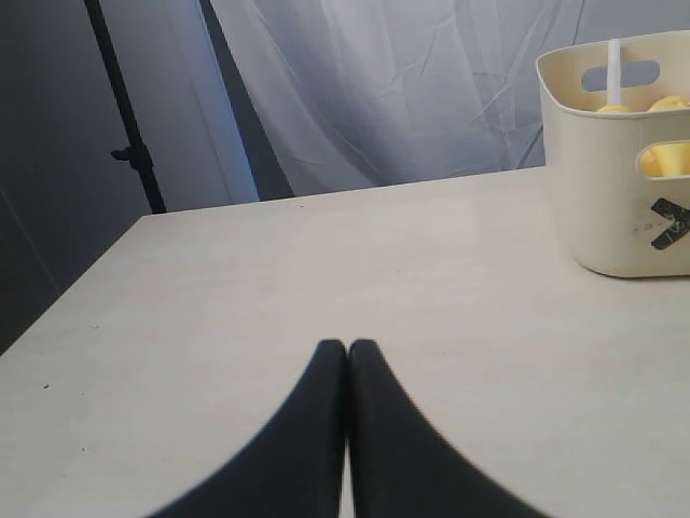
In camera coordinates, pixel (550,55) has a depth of 554 millimeters.
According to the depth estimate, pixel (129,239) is 704 millimeters from the camera.
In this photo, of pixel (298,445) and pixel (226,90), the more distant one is pixel (226,90).
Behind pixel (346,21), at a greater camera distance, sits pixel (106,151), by 368 millimeters.
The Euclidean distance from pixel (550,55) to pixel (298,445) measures 570 millimeters.
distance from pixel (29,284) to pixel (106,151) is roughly 503 millimeters
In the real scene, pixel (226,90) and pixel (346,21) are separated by 310 millimeters, point to point.
